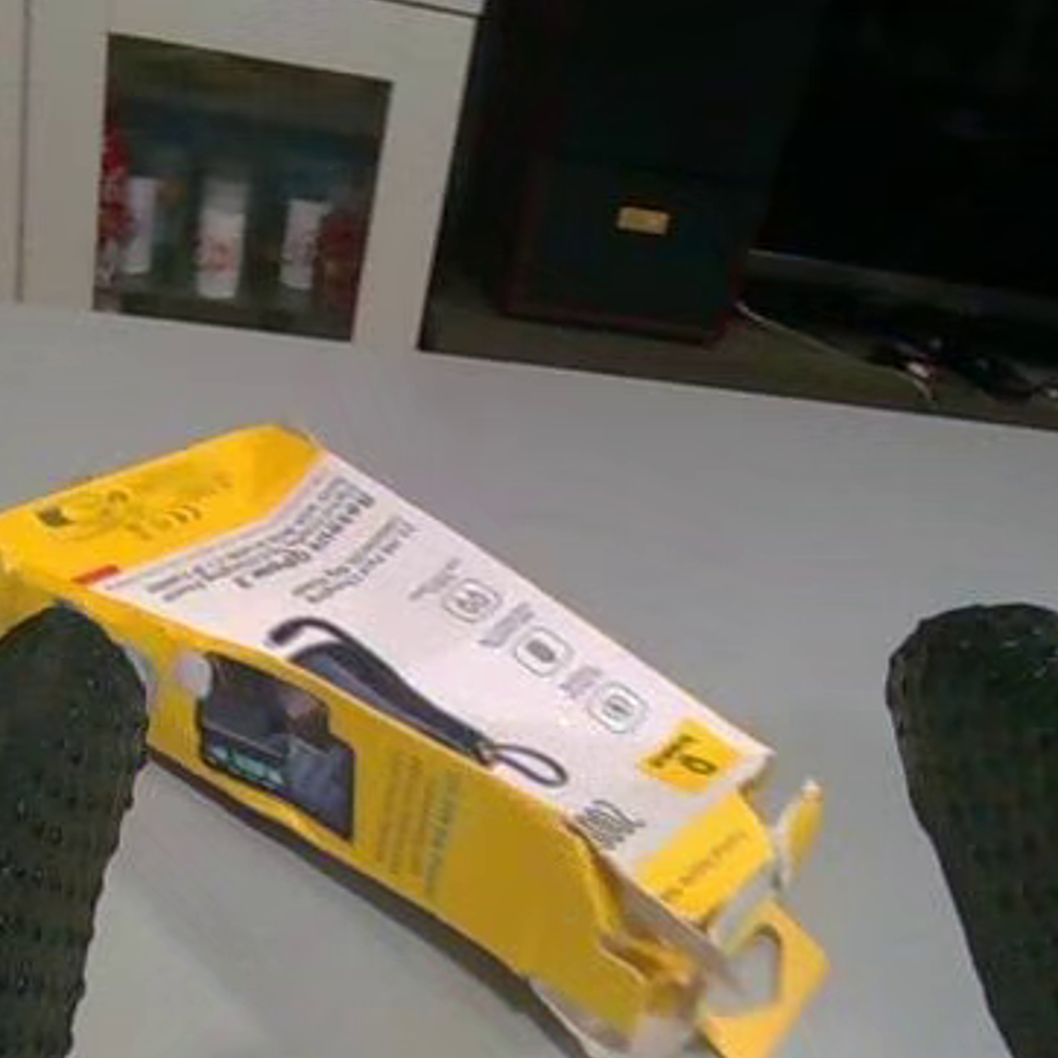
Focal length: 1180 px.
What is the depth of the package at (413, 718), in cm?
29.3
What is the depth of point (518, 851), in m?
0.204
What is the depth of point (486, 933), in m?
0.212
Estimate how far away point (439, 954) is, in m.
0.228
